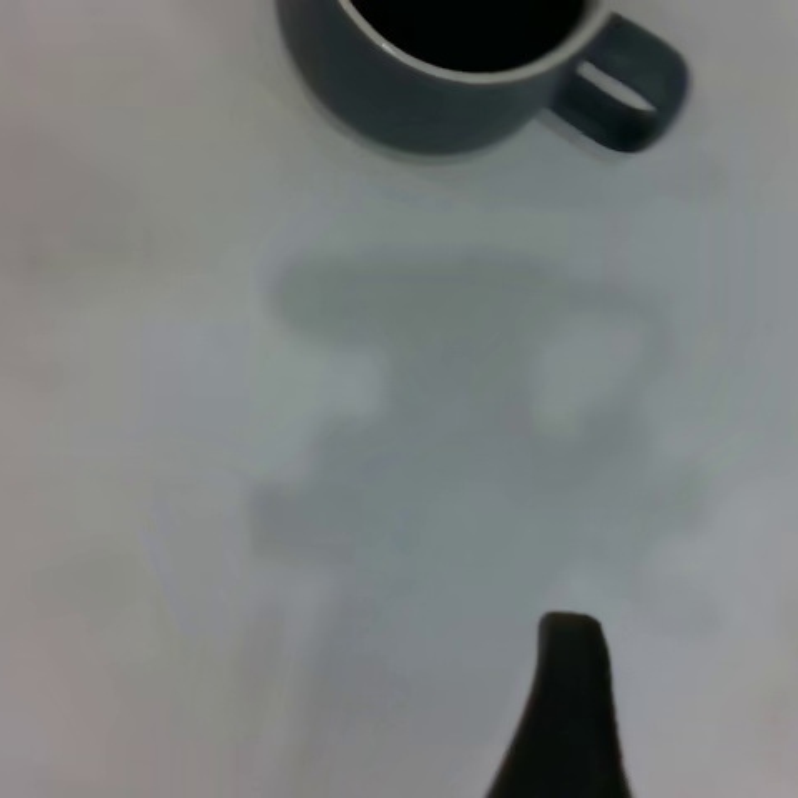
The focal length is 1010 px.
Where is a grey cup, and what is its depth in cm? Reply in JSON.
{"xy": [446, 82], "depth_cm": 25.6}
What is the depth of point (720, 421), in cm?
37.3
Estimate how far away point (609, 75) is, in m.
0.35
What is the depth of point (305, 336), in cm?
34.0
